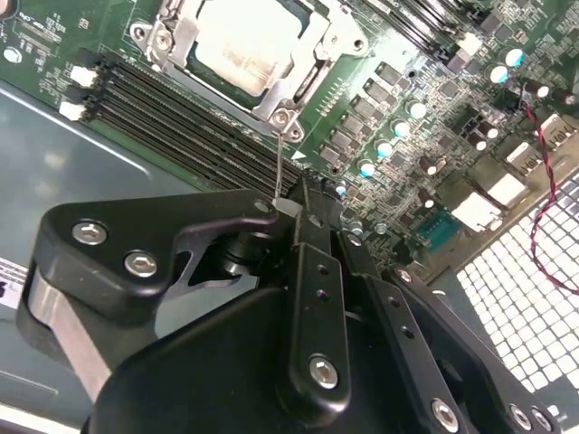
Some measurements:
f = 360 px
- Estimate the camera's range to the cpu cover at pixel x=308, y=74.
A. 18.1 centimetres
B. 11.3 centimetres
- A
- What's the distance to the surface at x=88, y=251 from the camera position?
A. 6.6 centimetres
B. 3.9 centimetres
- A
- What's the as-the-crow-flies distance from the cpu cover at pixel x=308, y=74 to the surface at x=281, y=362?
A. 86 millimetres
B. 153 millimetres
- B
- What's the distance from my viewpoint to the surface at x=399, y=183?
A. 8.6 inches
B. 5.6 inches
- A
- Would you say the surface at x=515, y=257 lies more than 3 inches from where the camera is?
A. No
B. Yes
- B
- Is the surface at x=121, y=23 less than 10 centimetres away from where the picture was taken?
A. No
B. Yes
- A
